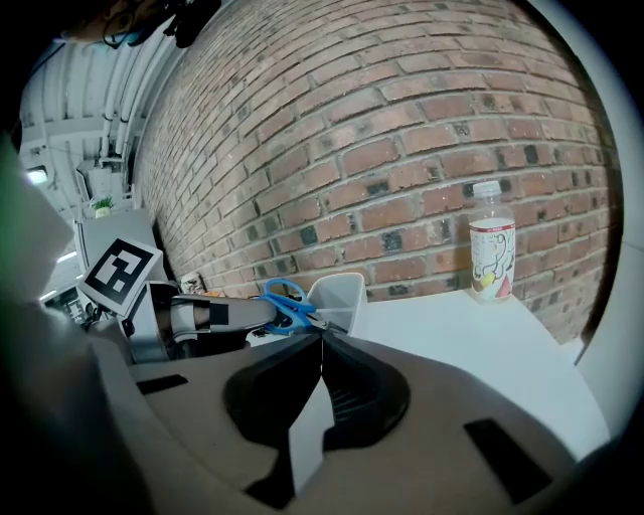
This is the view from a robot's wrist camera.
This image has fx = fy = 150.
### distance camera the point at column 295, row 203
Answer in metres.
~0.338 m

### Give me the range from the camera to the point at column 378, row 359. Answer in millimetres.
~68 mm

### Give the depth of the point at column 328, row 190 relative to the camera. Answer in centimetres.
~30.1 cm

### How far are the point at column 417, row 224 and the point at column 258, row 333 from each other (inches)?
~15.6 in

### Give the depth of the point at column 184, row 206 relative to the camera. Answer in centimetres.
~54.0 cm

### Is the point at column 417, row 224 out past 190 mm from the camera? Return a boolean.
True

